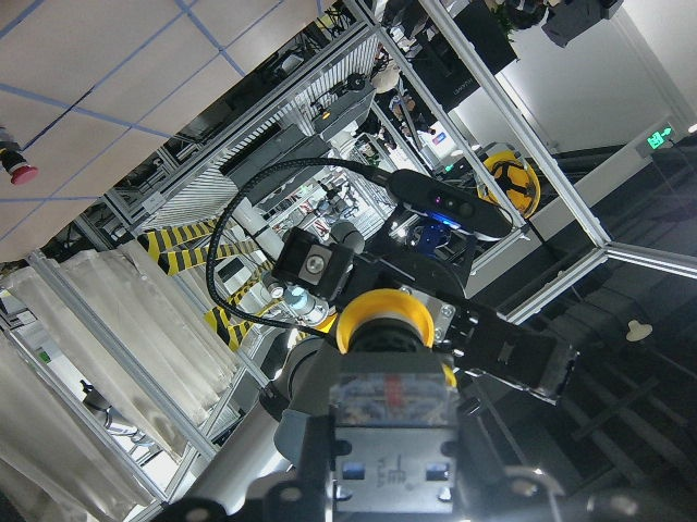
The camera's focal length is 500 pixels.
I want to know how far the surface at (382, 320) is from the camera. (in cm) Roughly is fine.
19
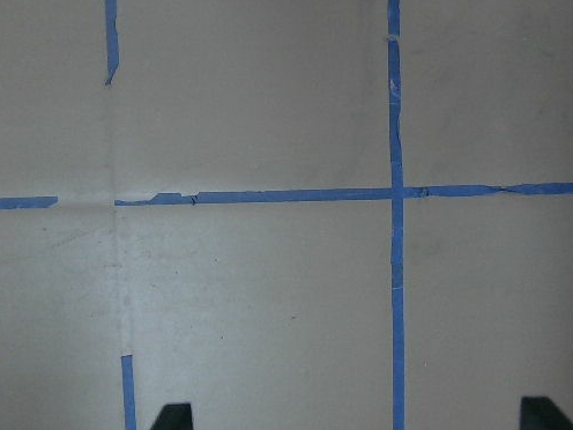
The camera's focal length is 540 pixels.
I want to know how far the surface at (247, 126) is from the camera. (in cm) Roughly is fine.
47
